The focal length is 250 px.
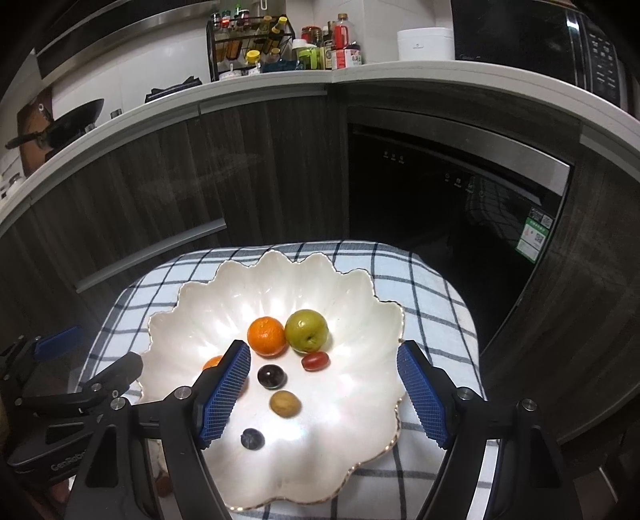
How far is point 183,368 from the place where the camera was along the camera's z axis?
9.40 inches

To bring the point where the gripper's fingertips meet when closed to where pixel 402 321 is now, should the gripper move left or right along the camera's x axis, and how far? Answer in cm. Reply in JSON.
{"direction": "right", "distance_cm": 7.2}

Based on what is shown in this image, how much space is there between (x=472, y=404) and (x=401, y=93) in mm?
564

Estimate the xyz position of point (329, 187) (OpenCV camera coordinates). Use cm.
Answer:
(1.9, -29.0, 76.9)

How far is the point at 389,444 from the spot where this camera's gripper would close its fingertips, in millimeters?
89

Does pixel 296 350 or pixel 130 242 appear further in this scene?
pixel 130 242

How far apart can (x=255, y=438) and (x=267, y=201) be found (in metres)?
0.643

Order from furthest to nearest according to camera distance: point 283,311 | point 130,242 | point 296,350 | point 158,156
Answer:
point 130,242, point 158,156, point 283,311, point 296,350

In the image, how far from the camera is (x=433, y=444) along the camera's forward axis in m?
0.177

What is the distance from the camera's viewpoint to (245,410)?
0.217 meters

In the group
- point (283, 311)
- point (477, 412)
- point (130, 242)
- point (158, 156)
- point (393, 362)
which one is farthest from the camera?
point (130, 242)

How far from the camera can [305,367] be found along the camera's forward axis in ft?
0.808

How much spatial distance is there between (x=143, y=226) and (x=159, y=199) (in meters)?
0.094

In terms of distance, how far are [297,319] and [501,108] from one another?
0.429 meters

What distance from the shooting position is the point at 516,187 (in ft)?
0.929

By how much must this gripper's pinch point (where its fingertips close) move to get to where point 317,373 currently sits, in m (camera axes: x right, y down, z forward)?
(-0.008, 0.067, 0.120)

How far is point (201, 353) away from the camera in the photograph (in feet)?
0.866

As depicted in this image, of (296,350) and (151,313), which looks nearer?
(296,350)

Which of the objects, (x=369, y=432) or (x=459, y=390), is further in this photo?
(x=369, y=432)

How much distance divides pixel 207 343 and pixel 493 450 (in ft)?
1.139

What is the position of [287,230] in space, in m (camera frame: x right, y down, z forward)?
(-0.120, -0.149, 0.796)

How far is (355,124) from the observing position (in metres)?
0.589

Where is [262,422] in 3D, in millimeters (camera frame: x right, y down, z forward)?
(-61, 145, 208)

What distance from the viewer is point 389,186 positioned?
0.584m

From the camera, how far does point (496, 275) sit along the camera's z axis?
1.259 feet

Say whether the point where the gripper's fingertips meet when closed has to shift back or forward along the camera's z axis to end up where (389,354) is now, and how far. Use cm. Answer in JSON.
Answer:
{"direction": "forward", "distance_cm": 8.6}

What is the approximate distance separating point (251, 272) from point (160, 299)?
19.2 centimetres
